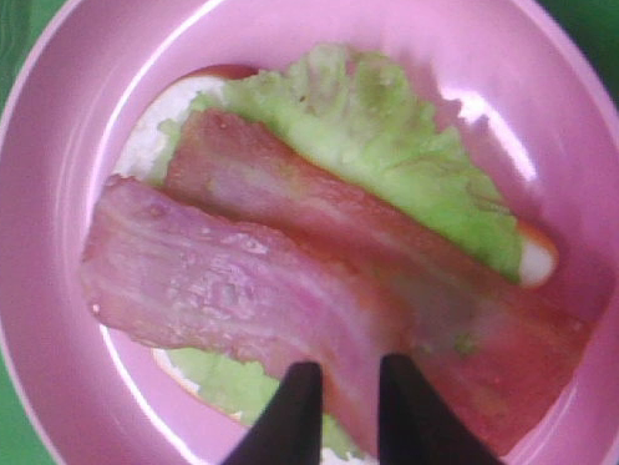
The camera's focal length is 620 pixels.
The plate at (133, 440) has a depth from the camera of 0.23 metres.
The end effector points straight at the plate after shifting 0.07 metres to the left and 0.07 metres down.
